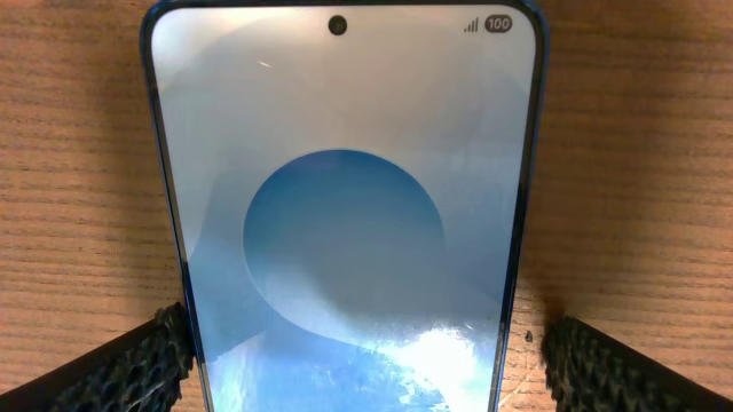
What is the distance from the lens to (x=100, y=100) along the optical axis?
0.265ft

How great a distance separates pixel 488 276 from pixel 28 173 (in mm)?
109

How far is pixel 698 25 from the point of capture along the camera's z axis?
2.85 inches

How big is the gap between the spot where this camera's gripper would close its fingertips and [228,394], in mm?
39

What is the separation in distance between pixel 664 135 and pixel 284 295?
0.090 meters

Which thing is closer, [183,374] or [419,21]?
[419,21]

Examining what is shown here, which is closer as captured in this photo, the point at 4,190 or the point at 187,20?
the point at 187,20

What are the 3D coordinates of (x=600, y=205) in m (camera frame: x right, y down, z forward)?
(0.053, 0.000, 0.085)

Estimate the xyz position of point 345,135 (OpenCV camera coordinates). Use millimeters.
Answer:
(-5, -14, 72)

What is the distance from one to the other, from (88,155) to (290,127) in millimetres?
51

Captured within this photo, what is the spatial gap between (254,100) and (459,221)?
0.047 meters

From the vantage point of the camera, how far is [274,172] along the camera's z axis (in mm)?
75

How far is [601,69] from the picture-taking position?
2.98 inches

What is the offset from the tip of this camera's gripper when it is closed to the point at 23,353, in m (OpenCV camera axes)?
(-0.096, 0.008, 0.008)

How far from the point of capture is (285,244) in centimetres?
8.0

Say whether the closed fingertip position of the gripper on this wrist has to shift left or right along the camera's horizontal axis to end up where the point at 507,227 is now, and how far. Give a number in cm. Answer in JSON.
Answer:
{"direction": "right", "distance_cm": 3.0}

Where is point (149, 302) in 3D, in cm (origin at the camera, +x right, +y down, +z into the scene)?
(-5.8, 2.5, 9.7)

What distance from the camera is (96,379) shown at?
6.7 cm

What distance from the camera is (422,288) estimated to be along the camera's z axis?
0.273ft

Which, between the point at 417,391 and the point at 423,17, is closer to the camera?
the point at 423,17

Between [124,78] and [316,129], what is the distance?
0.147 ft

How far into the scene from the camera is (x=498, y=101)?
7.0cm

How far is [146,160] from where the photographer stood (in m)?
0.085
